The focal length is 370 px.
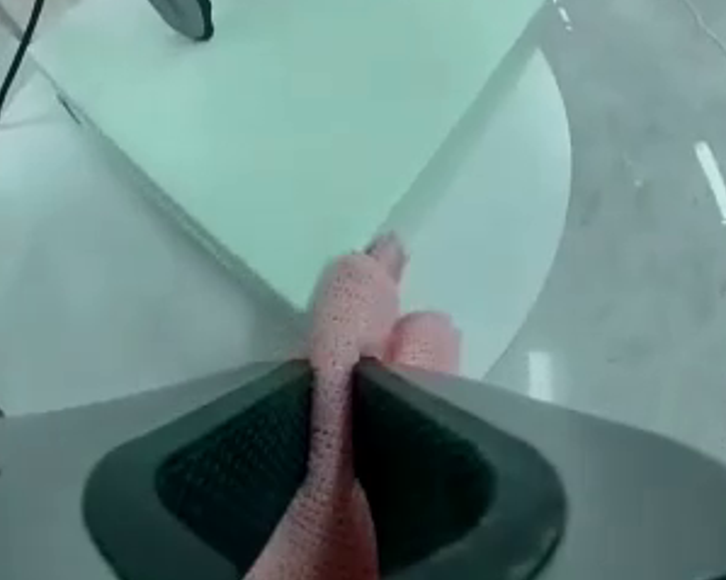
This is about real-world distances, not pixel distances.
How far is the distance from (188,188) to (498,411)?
5.09 inches

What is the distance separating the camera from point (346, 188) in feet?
0.418

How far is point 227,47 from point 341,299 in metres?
0.143

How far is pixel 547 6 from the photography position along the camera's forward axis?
0.153m

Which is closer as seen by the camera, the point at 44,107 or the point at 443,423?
the point at 443,423

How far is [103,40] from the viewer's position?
0.168m

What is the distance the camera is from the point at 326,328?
0.121 m

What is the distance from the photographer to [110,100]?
0.502 ft

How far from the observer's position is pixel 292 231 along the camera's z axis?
0.125 meters

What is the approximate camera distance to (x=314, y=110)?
137 mm

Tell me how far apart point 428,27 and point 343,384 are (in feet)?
0.522

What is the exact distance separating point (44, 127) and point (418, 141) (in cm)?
31.4

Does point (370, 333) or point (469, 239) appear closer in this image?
point (370, 333)

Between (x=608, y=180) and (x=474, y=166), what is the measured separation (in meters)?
0.929

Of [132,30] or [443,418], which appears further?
[132,30]

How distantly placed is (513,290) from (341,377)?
0.328 feet

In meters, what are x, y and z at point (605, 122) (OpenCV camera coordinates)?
(0.732, -0.448, 0.905)

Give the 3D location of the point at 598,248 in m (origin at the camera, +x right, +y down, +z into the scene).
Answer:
(0.578, -0.074, 0.832)

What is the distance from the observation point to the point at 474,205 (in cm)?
18.3

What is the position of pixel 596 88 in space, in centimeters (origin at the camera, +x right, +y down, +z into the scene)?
(75.3, -58.2, 93.5)

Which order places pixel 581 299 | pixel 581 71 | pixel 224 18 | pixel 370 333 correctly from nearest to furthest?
pixel 370 333 < pixel 224 18 < pixel 581 299 < pixel 581 71

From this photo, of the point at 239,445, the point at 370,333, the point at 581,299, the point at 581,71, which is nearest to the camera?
the point at 239,445

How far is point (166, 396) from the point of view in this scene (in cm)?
8.3
